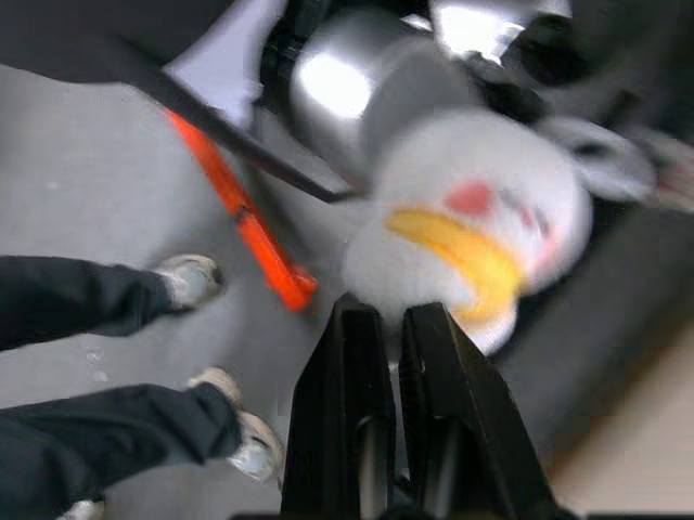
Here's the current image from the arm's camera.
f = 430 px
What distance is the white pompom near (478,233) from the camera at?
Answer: 0.091m
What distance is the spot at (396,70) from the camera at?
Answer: 0.186m
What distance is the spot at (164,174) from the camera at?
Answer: 0.848m
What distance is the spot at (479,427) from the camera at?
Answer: 0.062m
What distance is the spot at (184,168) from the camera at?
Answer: 0.840m
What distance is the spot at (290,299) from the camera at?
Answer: 0.717m
